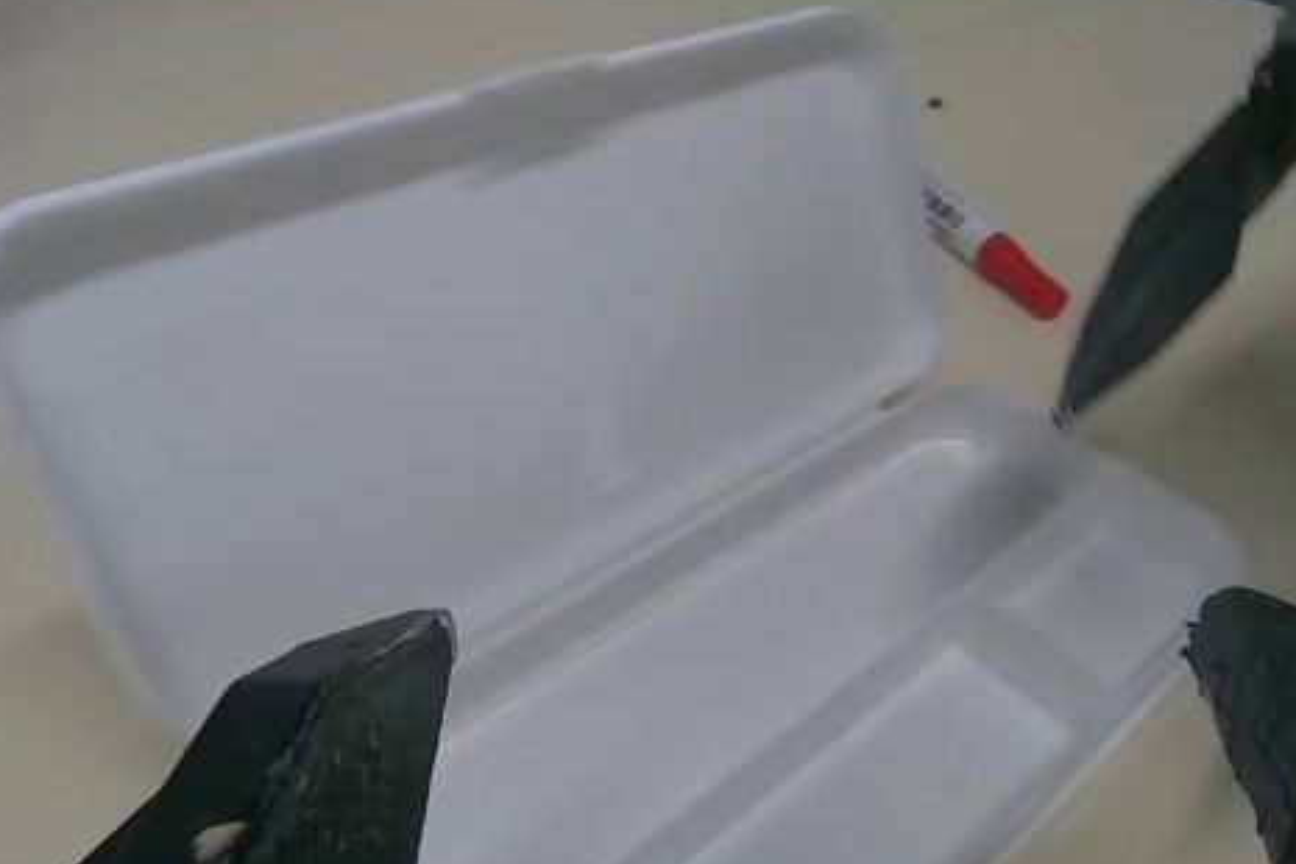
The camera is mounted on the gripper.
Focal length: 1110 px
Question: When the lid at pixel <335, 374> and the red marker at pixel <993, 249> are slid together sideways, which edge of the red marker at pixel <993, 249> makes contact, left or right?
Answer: Left

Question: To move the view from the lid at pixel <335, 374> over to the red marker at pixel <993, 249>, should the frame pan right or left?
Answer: Right

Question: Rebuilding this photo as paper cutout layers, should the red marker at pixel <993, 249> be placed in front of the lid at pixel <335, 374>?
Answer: No

